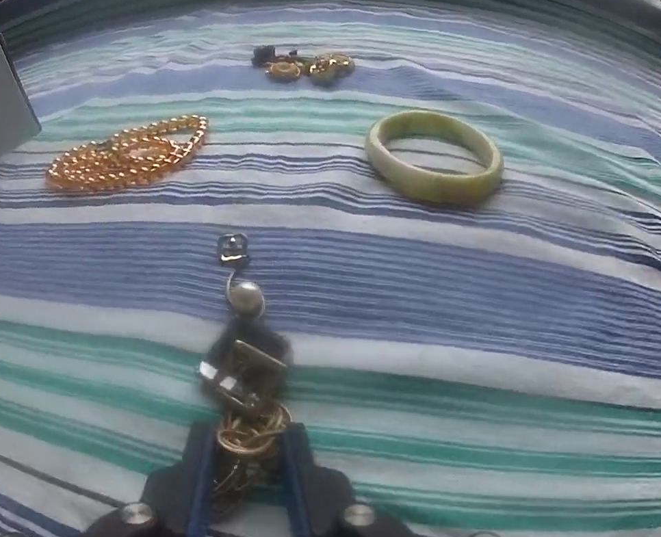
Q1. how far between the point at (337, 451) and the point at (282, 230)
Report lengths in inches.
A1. around 4.0 in

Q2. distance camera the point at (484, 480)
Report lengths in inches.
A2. around 4.7 in

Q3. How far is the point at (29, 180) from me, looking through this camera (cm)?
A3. around 23.2 cm

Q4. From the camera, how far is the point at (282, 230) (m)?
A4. around 0.189 m

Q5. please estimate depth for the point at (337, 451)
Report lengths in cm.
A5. around 12.4 cm

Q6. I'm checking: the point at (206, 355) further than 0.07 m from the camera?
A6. yep

